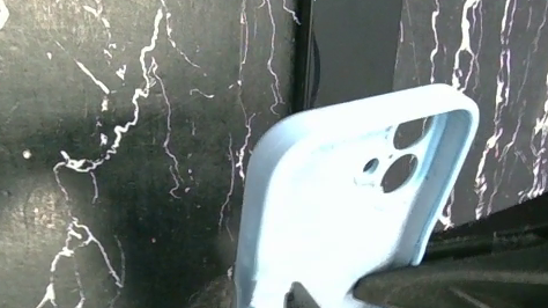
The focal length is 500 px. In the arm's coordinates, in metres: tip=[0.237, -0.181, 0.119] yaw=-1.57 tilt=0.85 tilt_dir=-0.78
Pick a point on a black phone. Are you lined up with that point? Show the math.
Black phone: at (350, 2)
Spot straight below the gripper: (115, 211)
Gap right in the image ≈ 0.143 m
Gap up in the image ≈ 0.097 m
Image right, in the arm's axes = (cos(yaw), sin(yaw)) = (cos(-1.57), sin(-1.57)) = (0.001, -1.000)
Image up, in the arm's axes = (-sin(yaw), cos(yaw)) = (1.000, 0.001)
Move = gap right × image right + gap up × image up = 0.143 × (0.001, -1.000) + 0.097 × (1.000, 0.001) = (0.097, -0.143) m
New position = tip + move = (0.237, -0.181) + (0.097, -0.143) = (0.334, -0.324) m
Distance to move = √(0.097² + (-0.143)²) = 0.173 m
Lined up (within 0.02 m)? 0.173 ≥ 0.02, so no
